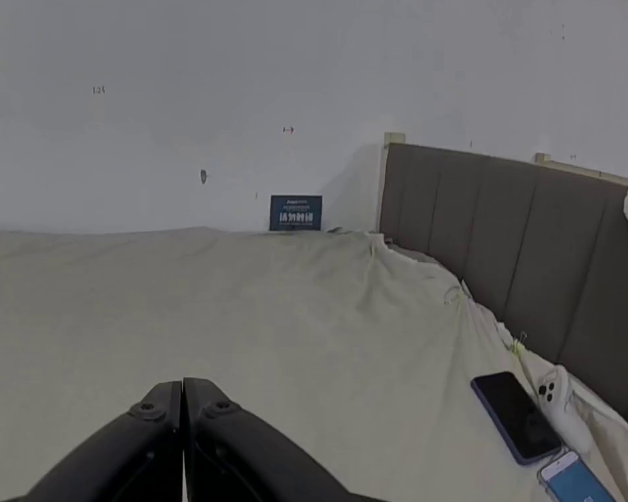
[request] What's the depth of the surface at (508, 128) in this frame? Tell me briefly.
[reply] Maybe 142.0 cm.
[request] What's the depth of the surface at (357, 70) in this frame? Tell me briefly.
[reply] Maybe 117.4 cm.
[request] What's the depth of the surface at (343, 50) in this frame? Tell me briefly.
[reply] Maybe 114.0 cm.
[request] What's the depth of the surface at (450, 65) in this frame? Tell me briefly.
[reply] Maybe 126.7 cm.
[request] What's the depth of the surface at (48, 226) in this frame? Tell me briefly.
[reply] Maybe 102.3 cm.
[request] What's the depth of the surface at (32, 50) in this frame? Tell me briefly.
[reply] Maybe 83.3 cm.
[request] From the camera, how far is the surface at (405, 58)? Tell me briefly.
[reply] Somewhere near 121.0 cm.
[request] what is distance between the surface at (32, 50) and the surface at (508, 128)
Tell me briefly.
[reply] Looks like 178.4 cm.
